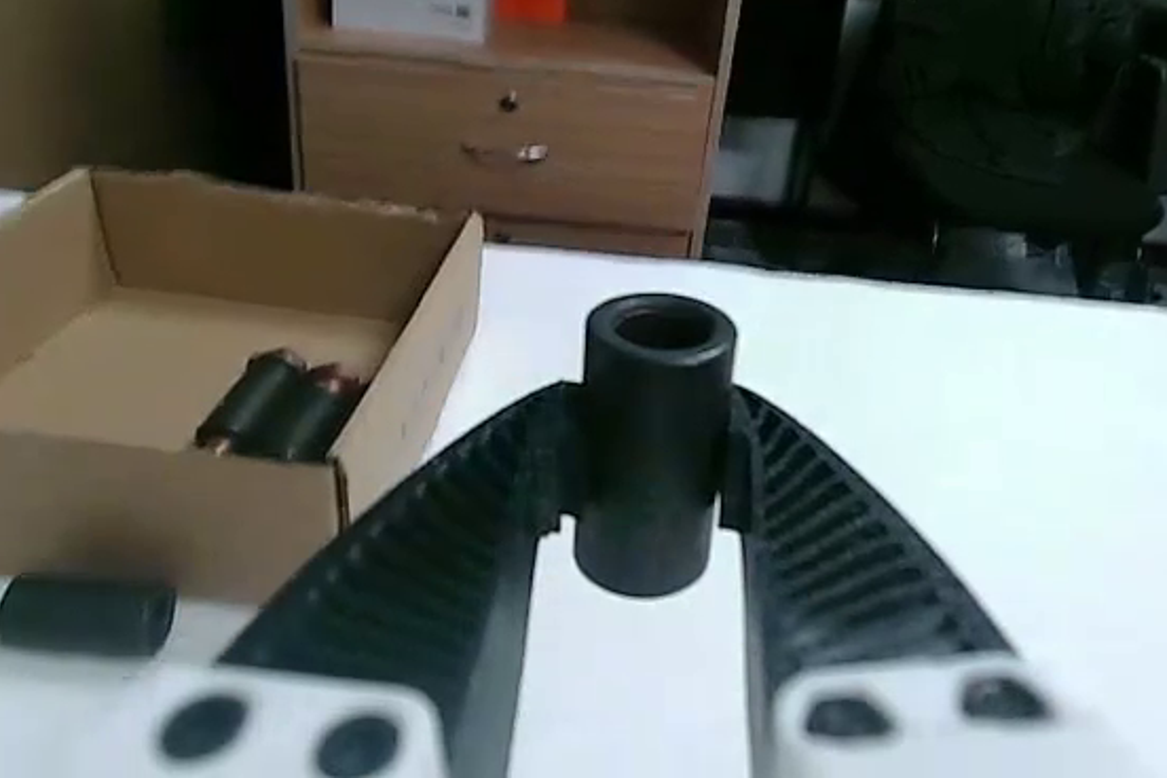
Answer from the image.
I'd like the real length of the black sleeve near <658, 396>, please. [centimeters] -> 4.2 cm
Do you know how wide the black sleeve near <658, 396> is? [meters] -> 0.019 m
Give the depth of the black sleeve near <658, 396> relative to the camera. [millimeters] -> 122 mm
